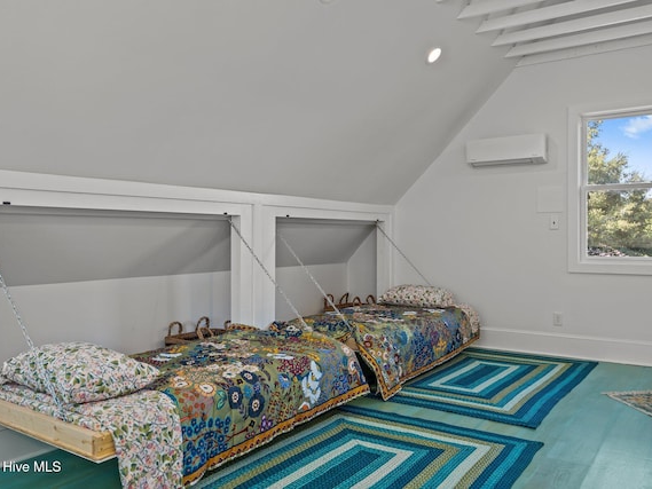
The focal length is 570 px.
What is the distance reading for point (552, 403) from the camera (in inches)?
131

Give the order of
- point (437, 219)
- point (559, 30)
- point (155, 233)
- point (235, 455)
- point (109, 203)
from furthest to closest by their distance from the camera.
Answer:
point (437, 219) → point (559, 30) → point (155, 233) → point (109, 203) → point (235, 455)

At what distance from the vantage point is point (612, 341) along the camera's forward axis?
14.6 ft

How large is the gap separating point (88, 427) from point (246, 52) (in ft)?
5.88

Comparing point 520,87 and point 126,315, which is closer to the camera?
point 126,315

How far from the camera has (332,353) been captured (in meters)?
3.12

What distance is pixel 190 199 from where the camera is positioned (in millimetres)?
3312

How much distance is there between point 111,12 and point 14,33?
35 centimetres

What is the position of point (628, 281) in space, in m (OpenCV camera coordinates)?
(2.33, 0.28, 4.40)

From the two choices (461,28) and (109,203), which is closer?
(109,203)

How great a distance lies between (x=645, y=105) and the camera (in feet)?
14.2

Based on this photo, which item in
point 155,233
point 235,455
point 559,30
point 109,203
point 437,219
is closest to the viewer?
point 235,455

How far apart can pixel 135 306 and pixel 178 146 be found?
4.11ft

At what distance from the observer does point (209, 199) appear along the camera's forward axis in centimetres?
344

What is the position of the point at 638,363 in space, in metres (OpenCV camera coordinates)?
(2.37, 0.90, 4.34)

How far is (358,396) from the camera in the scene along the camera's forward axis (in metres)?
3.24

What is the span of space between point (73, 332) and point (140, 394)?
4.26ft

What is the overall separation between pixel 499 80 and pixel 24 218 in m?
3.77

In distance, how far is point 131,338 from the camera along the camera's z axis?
3.63 m

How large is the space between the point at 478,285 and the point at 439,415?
6.90ft

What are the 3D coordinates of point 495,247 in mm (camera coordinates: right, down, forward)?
(1467, 30, 4945)

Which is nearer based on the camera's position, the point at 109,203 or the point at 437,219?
the point at 109,203

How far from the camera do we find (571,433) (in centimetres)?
286
